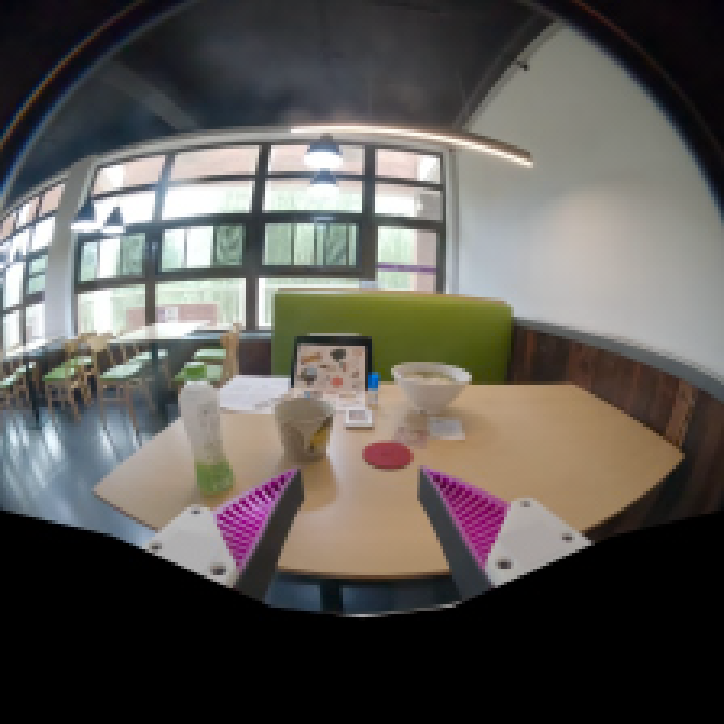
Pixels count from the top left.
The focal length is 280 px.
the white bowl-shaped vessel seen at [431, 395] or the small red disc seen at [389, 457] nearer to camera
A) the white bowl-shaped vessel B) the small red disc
B
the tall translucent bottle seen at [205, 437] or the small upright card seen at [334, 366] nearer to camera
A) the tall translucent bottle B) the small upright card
A
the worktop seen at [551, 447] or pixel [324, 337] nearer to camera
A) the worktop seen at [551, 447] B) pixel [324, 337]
A
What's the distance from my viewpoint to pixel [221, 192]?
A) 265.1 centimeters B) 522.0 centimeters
A
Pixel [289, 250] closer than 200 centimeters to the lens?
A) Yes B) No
B
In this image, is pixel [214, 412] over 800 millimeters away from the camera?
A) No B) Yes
A
